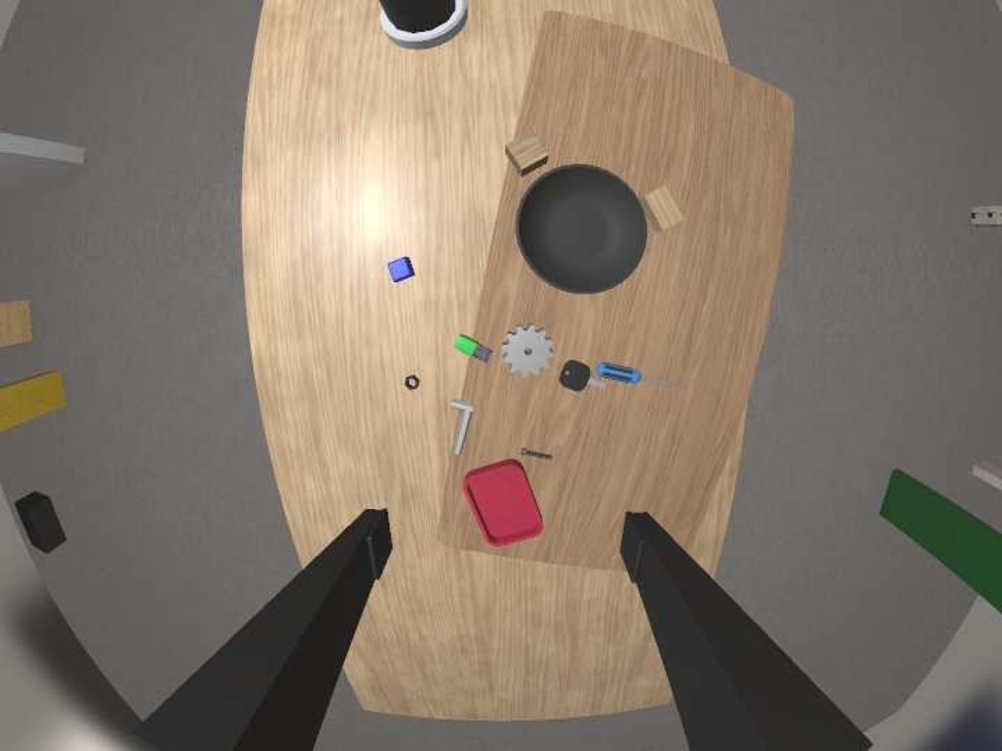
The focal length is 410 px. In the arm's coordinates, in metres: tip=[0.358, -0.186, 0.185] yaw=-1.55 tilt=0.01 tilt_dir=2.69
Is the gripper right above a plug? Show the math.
Plug: pixel (472, 348)
Where the gripper would land: (509, 369)
Error right in the picture ≈ -0.034 m
Error up in the picture ≈ 0.023 m
Picture right, in the arm's axes = (cos(yaw), sin(yaw)) = (cos(-1.55), sin(-1.55)) = (0.021, -1.000)
Picture up, in the arm's axes = (-sin(yaw), cos(yaw)) = (1.000, 0.021)
Move = error right * picture right + error up * picture up = -0.034 * (0.021, -1.000) + 0.023 * (1.000, 0.021) = (0.022, 0.034) m
Goal = tip + move = (0.358, -0.186) + (0.022, 0.034) = (0.380, -0.152) m
Length of the move = sqrt(0.022^2 + 0.034^2) = 0.040 m
Lined up (within 0.02 m)? 0.040 >= 0.02, so no
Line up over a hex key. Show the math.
Hex key: pixel (464, 423)
Where the gripper would land: (509, 369)
Error right in the picture ≈ -0.044 m
Error up in the picture ≈ -0.052 m
Picture right, in the arm's axes = (cos(yaw), sin(yaw)) = (cos(-1.55), sin(-1.55)) = (0.021, -1.000)
Picture up, in the arm's axes = (-sin(yaw), cos(yaw)) = (1.000, 0.021)
Move = error right * picture right + error up * picture up = -0.044 * (0.021, -1.000) + (-0.052) * (1.000, 0.021) = (-0.053, 0.043) m
Goal = tip + move = (0.358, -0.186) + (-0.053, 0.043) = (0.305, -0.143) m
Length of the move = sqrt((-0.053)^2 + 0.043^2) = 0.068 m
Lined up before moving (within 0.02 m)? 0.068 >= 0.02, so no
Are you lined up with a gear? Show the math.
Gear: pixel (528, 358)
Where the gripper would land: (509, 369)
Error right in the picture ≈ 0.016 m
Error up in the picture ≈ 0.015 m
Picture right, in the arm's axes = (cos(yaw), sin(yaw)) = (cos(-1.55), sin(-1.55)) = (0.021, -1.000)
Picture up, in the arm's axes = (-sin(yaw), cos(yaw)) = (1.000, 0.021)
Move = error right * picture right + error up * picture up = 0.016 * (0.021, -1.000) + 0.015 * (1.000, 0.021) = (0.015, -0.016) m
Goal = tip + move = (0.358, -0.186) + (0.015, -0.016) = (0.373, -0.202) m
Length of the move = sqrt(0.015^2 + (-0.016)^2) = 0.022 m
Lined up (within 0.02 m)? 0.022 >= 0.02, so no
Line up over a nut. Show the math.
Nut: pixel (412, 387)
Where the gripper would land: (509, 369)
Error right in the picture ≈ -0.093 m
Error up in the picture ≈ -0.017 m
Picture right, in the arm's axes = (cos(yaw), sin(yaw)) = (cos(-1.55), sin(-1.55)) = (0.021, -1.000)
Picture up, in the arm's axes = (-sin(yaw), cos(yaw)) = (1.000, 0.021)
Move = error right * picture right + error up * picture up = -0.093 * (0.021, -1.000) + (-0.017) * (1.000, 0.021) = (-0.019, 0.093) m
Goal = tip + move = (0.358, -0.186) + (-0.019, 0.093) = (0.339, -0.093) m
Length of the move = sqrt((-0.019)^2 + 0.093^2) = 0.095 m
Lined up before moving (within 0.02 m)? 0.095 >= 0.02, so no
